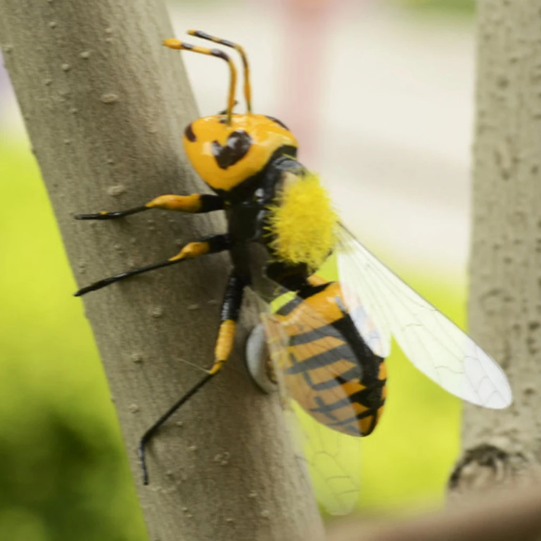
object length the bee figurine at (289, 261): 10.5 centimetres
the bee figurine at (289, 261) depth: 26.3 centimetres
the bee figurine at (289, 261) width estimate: 6.4 centimetres
